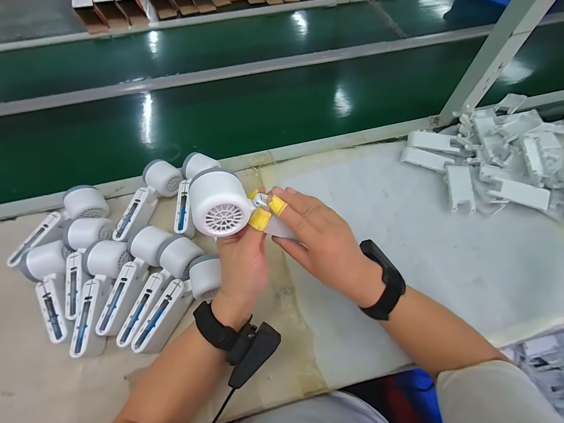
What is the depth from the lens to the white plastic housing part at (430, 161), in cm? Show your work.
Edges: (402, 150), (452, 164)
Physical size across the view ≈ 10.8 cm
Apparent size = √((452 - 402)² + (164 - 150)²) = 52 px
Focal length ≈ 240 px
Depth = focal length · physical size / apparent size = 240 · 10.8 / 52 = 49.8 cm
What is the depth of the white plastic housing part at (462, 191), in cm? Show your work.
Edges: (462, 165), (469, 212)
Physical size across the view ≈ 9.1 cm
Apparent size = √((469 - 462)² + (212 - 165)²) = 48 px
Depth = focal length · physical size / apparent size = 240 · 9.1 / 48 = 45.5 cm
